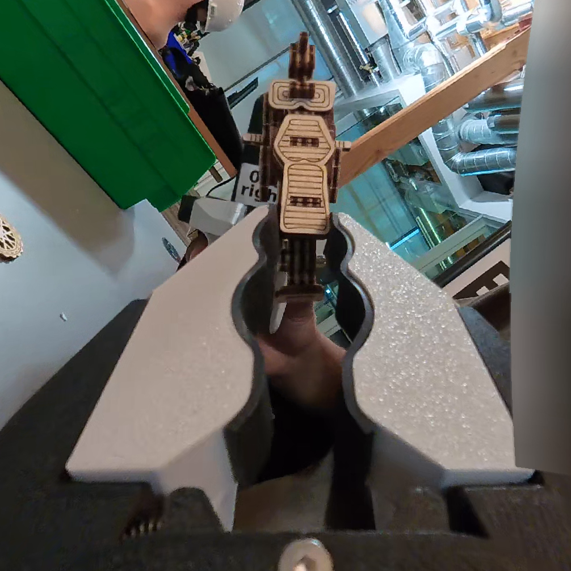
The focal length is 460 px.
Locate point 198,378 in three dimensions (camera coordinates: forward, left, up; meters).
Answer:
(0.080, 0.014, -0.016)

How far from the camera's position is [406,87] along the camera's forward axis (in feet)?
13.37

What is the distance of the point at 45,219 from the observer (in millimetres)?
288

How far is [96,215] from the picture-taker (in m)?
0.37

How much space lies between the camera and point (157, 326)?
9.1 centimetres

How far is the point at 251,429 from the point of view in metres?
0.07

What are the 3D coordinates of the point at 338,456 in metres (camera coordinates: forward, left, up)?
(0.318, -0.038, -0.116)

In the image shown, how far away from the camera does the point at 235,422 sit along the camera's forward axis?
7.2 cm

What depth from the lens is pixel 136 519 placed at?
0.06 meters

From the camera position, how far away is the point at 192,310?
9.5cm

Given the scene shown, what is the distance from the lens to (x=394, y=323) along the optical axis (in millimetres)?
89
